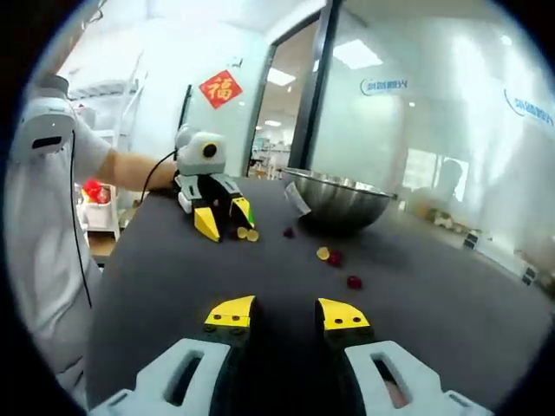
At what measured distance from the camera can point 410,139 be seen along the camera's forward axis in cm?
50.8

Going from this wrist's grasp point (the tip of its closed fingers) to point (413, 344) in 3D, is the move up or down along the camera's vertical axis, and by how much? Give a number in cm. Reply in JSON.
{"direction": "down", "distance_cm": 4.6}

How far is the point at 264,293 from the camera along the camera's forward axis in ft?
0.445

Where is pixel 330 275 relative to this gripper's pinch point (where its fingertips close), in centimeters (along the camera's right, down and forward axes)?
(3.6, 1.0, 5.1)

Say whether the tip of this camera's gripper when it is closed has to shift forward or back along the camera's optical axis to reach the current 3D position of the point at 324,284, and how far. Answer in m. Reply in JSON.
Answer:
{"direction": "forward", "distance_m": 0.033}

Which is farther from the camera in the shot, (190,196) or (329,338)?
(190,196)

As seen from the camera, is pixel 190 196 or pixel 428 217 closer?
pixel 190 196

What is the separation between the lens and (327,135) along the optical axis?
2.847 ft

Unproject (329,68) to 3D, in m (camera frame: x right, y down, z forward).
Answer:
(0.250, -0.836, 0.794)

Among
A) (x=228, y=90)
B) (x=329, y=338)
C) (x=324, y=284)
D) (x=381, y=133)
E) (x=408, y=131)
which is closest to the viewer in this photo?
(x=329, y=338)

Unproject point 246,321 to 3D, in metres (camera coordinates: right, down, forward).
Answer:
(-0.019, 0.053, 0.077)

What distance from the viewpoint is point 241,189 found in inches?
20.15

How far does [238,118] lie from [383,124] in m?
1.475

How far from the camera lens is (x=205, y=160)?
255 mm

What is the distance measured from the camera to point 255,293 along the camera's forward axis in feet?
0.436

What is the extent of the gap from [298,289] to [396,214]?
59.0 centimetres

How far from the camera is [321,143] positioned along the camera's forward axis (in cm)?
90.8

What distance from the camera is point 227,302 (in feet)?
0.311

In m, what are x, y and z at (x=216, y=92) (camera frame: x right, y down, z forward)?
(-0.692, -1.203, 1.447)

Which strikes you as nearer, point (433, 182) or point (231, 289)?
point (231, 289)

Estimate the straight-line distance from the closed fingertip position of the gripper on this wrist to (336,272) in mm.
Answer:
72

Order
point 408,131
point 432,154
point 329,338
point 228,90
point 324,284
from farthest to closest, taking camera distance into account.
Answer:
point 228,90 → point 408,131 → point 432,154 → point 324,284 → point 329,338

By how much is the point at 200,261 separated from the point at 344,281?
0.469 feet

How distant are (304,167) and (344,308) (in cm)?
96.9

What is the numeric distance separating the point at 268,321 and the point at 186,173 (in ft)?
0.796

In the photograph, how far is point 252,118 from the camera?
167.6 centimetres
